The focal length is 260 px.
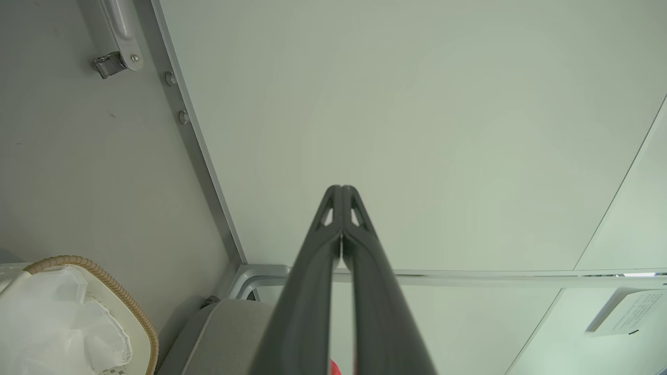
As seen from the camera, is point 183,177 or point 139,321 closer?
point 139,321

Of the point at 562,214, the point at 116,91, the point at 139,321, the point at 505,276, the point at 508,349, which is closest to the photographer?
the point at 139,321

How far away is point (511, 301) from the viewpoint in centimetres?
87.8

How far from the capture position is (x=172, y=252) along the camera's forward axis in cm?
60.9

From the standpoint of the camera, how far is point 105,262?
1.456 ft

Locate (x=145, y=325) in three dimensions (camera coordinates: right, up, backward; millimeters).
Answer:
(-293, -231, -385)

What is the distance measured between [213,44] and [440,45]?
0.443 m

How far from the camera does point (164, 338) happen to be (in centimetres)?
56.8

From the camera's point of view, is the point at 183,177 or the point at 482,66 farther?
the point at 183,177

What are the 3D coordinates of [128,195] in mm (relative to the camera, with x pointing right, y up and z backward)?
(-408, -32, -498)

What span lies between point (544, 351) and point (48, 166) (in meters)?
1.680

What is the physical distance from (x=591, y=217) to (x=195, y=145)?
1.086 metres

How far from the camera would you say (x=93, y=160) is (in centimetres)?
43.0

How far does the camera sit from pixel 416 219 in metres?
0.725

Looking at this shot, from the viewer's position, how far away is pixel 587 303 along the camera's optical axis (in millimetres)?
842

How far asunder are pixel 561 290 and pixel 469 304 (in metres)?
0.301

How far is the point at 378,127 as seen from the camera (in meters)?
0.581
